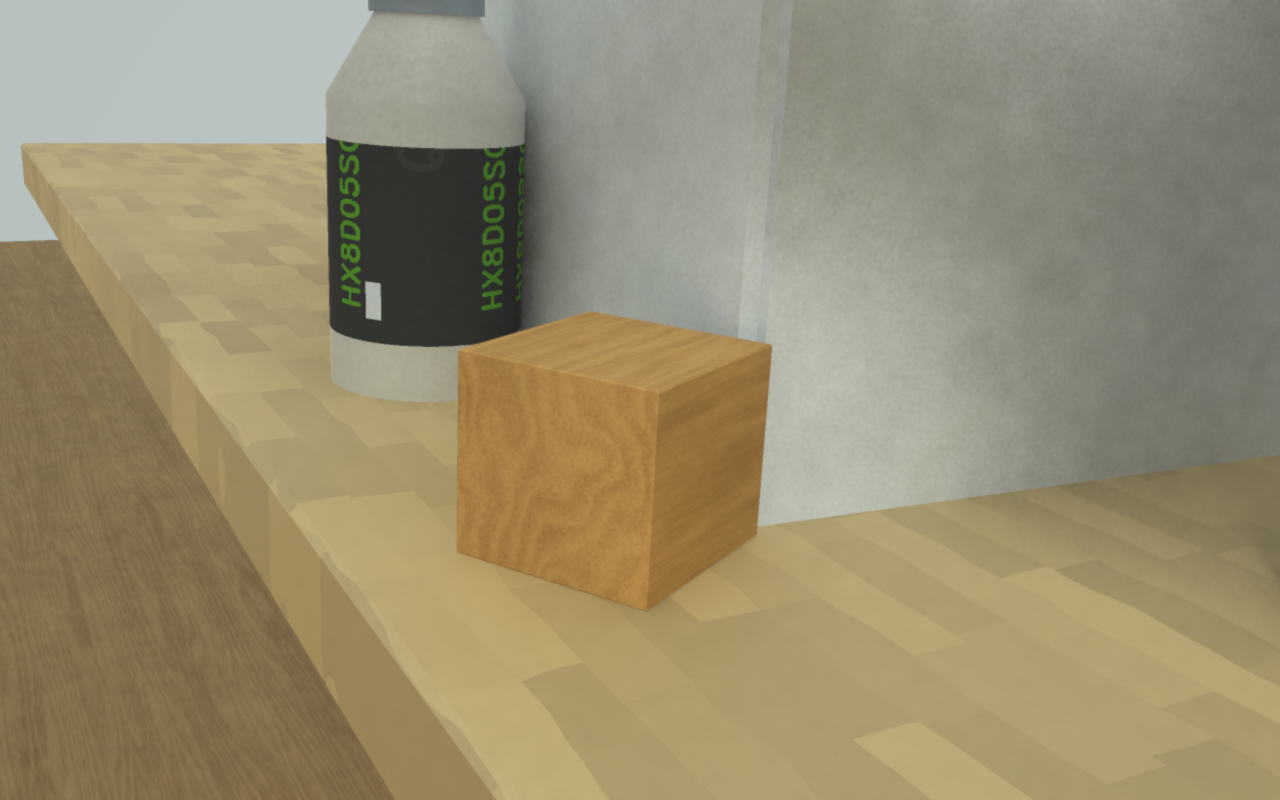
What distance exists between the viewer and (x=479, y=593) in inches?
8.77

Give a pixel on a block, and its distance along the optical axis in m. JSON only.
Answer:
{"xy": [610, 453], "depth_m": 0.215}

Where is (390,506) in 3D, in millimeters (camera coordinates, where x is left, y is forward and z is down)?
(52, 260, 22)

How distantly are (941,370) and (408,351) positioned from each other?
0.138 meters

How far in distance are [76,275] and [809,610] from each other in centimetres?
393.2

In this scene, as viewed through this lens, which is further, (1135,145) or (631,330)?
(1135,145)

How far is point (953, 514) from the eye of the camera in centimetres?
27.2

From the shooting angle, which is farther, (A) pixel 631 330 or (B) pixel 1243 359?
(B) pixel 1243 359

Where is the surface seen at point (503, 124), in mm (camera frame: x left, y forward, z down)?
(35, 323, -71)

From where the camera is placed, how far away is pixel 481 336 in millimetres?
334

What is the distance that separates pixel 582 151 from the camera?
31.2cm

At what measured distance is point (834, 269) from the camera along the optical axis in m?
0.250

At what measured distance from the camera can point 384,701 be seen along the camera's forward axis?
210mm

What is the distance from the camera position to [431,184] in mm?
316

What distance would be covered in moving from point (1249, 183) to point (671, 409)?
0.167m

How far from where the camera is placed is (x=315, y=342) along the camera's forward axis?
0.386 m

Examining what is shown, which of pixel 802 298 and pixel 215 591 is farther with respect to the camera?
pixel 215 591

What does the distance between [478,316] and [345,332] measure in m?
0.036
